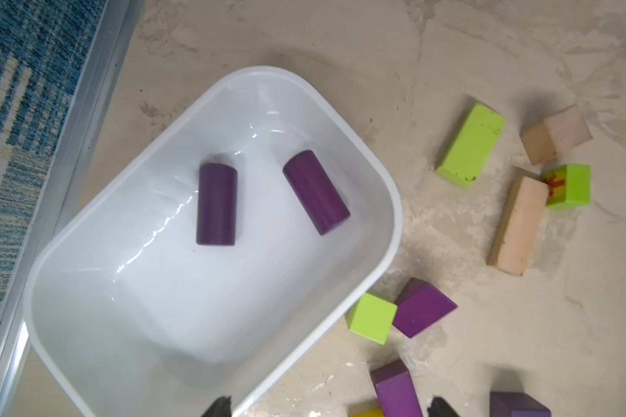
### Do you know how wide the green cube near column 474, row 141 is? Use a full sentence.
The real width of the green cube near column 474, row 141 is roughly 3.1cm.

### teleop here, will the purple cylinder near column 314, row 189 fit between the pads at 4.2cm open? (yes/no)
Yes

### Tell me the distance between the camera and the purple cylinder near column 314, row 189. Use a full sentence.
The purple cylinder near column 314, row 189 is at a depth of 22.4cm.

